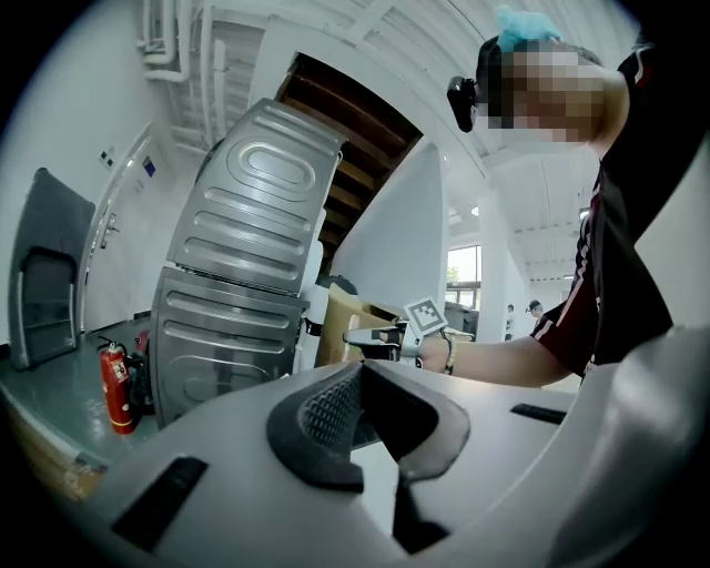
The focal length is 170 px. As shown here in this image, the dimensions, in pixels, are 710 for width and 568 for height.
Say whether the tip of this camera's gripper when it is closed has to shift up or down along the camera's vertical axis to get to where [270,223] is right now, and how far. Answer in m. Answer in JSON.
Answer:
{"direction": "up", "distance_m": 0.260}

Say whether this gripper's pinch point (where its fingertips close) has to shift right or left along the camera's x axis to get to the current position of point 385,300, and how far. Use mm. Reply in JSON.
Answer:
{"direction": "right", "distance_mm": 235}

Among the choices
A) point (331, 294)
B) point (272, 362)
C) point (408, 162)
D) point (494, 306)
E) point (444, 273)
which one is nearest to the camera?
point (272, 362)

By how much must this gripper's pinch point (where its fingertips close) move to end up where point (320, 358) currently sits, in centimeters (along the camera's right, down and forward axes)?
(-20.4, 36.2, 73.3)

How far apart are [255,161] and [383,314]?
0.98 meters

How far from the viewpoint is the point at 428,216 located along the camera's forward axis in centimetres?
118.4

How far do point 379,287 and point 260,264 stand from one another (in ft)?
3.63

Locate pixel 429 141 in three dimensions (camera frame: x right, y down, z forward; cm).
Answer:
(70.4, -134.9, 125.3)

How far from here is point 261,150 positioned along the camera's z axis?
499 millimetres

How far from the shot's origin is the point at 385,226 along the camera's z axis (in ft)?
5.33

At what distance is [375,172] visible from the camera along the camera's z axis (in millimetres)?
1542

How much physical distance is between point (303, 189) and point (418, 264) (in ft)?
3.00

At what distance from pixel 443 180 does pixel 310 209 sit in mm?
1155

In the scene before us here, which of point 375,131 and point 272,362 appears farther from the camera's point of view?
point 375,131

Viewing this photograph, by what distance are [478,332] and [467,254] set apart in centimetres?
377.4

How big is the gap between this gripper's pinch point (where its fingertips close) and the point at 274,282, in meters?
0.53

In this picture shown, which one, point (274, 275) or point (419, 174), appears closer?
point (274, 275)

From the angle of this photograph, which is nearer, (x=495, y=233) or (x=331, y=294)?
(x=331, y=294)

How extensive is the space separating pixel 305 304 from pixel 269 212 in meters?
0.36

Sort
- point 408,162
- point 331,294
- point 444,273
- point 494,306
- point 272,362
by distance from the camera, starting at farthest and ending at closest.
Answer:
point 408,162 > point 494,306 > point 444,273 > point 331,294 > point 272,362

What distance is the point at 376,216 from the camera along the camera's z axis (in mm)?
1813

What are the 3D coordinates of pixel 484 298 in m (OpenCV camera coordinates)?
(1.268, 0.172, 1.426)

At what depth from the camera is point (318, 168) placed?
0.64m

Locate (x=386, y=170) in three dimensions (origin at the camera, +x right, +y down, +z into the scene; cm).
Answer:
(30.2, -111.9, 148.6)

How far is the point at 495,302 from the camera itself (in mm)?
1323

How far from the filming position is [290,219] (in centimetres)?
57.8

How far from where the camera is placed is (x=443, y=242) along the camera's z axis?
1.06 metres
